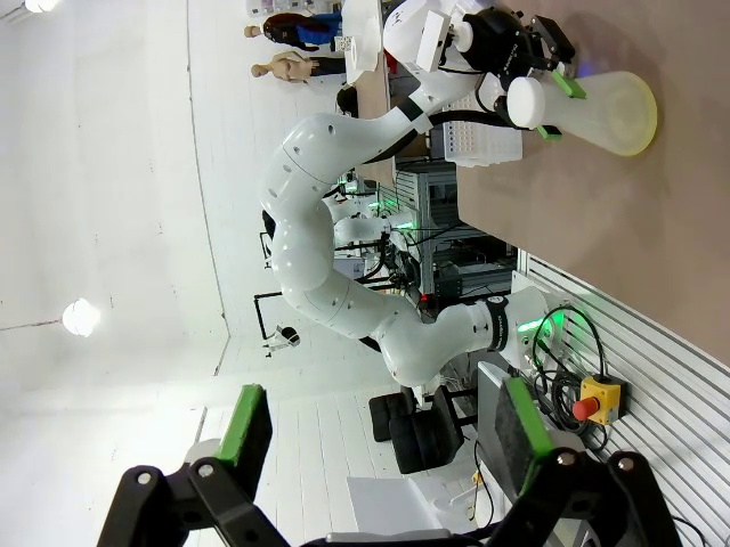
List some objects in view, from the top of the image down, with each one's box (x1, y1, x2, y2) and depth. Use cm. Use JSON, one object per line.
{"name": "mannequin", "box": [251, 51, 346, 83], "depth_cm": 345.2}
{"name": "white plastic basket", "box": [444, 92, 522, 168], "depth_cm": 84.2}
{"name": "yellow emergency stop box", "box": [581, 375, 627, 425], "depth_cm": 62.6}
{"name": "black office chair", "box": [389, 386, 477, 474], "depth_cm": 256.3}
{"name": "black office chair", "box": [368, 387, 416, 442], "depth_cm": 297.2}

